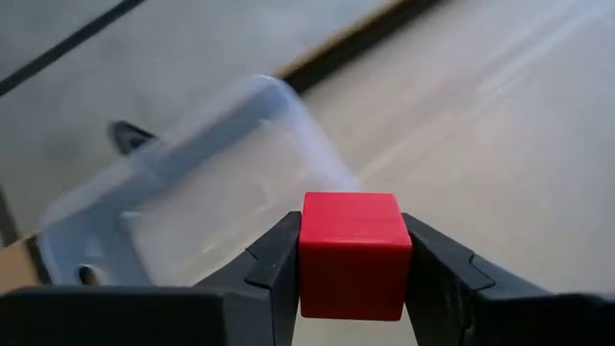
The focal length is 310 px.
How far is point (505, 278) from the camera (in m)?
0.063
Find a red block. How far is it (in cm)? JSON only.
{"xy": [356, 245], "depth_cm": 8.1}
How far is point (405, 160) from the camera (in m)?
0.271
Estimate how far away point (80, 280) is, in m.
0.213
